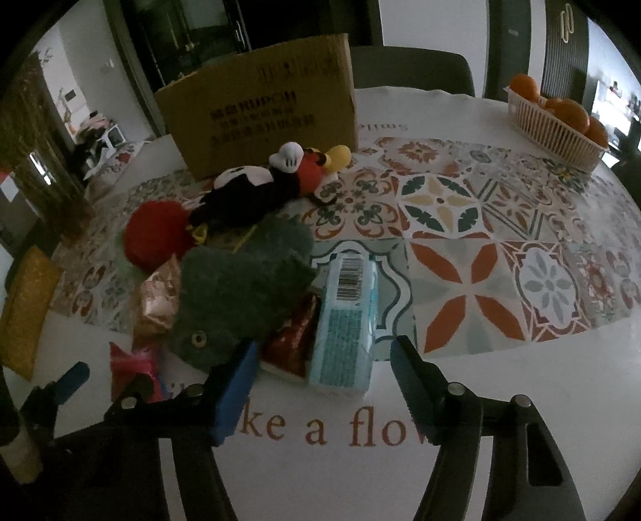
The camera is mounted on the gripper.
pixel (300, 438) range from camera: 129 mm
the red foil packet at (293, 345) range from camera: 147 mm
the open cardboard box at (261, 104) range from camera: 220 mm
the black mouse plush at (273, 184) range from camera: 203 mm
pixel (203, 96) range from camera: 200 mm
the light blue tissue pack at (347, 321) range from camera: 112 mm
